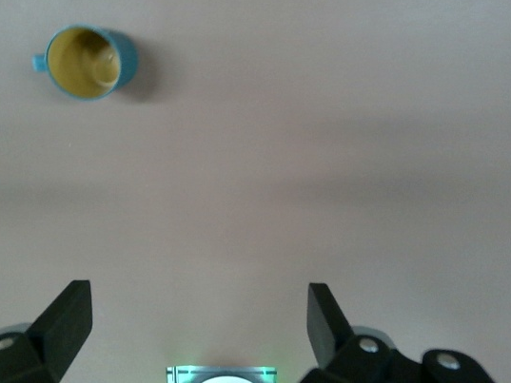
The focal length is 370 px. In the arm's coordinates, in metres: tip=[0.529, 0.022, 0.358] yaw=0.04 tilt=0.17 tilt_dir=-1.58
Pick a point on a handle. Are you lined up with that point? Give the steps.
Handle: at (40, 67)
Spot straight below the gripper: (219, 123)
Gap right in the image ≈ -0.201 m
Gap up in the image ≈ 0.085 m
Image right, in the arm's axes = (cos(yaw), sin(yaw)) = (cos(0.04), sin(0.04)) = (0.999, 0.040)
Image up, in the arm's axes = (-sin(yaw), cos(yaw)) = (-0.040, 0.999)
Move = gap right · image right + gap up · image up = -0.201 · (0.999, 0.040) + 0.085 · (-0.040, 0.999) = (-0.204, 0.077) m
Target = tip + move = (0.529, 0.022) + (-0.204, 0.077) = (0.325, 0.099) m
Distance to move = √((-0.204)² + 0.077²) = 0.218 m
Lined up (within 0.02 m)? 0.218 ≥ 0.02, so no
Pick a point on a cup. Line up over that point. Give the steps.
Cup: at (88, 60)
Spot straight below the gripper: (219, 123)
Gap right in the image ≈ -0.172 m
Gap up in the image ≈ 0.089 m
Image right, in the arm's axes = (cos(yaw), sin(yaw)) = (cos(0.04), sin(0.04)) = (0.999, 0.040)
Image up, in the arm's axes = (-sin(yaw), cos(yaw)) = (-0.040, 0.999)
Move = gap right · image right + gap up · image up = -0.172 · (0.999, 0.040) + 0.089 · (-0.040, 0.999) = (-0.175, 0.082) m
Target = tip + move = (0.529, 0.022) + (-0.175, 0.082) = (0.354, 0.104) m
Distance to move = √((-0.175)² + 0.082²) = 0.193 m
Lined up before the move (within 0.02 m)? 0.193 ≥ 0.02, so no
